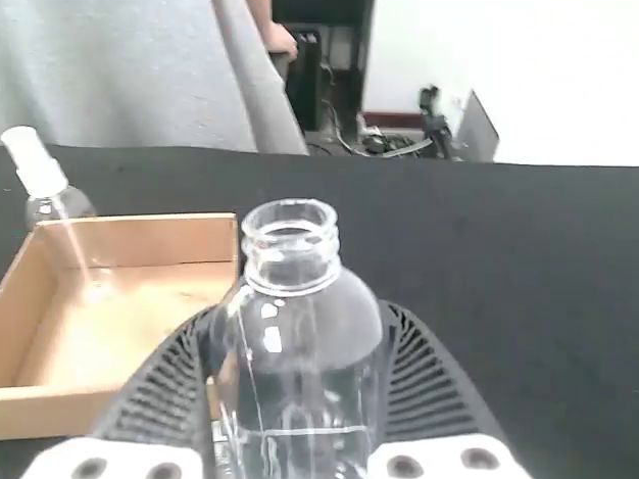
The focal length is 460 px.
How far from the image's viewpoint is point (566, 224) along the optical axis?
1.407 ft

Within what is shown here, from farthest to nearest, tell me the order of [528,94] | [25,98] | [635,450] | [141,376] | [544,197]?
[528,94] → [25,98] → [544,197] → [635,450] → [141,376]

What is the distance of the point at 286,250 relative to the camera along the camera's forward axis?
9.9cm

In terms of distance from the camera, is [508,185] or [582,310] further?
[508,185]

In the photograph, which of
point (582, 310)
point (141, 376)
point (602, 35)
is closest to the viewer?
point (141, 376)

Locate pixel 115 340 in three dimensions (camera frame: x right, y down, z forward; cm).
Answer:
(-14.9, 7.4, 33.9)

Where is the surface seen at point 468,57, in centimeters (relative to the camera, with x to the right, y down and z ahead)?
(44.9, -55.0, 139.9)

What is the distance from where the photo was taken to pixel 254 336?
0.338 ft

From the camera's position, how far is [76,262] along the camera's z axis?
0.345 metres

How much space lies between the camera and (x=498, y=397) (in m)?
0.311

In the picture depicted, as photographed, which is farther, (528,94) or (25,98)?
(528,94)

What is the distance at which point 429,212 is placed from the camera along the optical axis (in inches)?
17.21

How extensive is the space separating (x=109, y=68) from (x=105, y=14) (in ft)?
0.219

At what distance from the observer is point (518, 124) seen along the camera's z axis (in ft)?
3.664

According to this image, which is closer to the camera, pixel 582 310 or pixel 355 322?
pixel 355 322

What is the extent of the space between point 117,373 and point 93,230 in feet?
0.340

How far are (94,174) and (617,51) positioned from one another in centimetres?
81.5

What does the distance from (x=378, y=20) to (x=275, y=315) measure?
1.734 meters

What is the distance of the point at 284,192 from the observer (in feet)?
1.490

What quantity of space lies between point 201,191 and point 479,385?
0.303 m

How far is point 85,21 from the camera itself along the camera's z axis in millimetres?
533

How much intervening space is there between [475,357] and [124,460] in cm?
29.7

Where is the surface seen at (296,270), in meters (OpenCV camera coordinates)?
(-0.005, 0.007, 0.101)
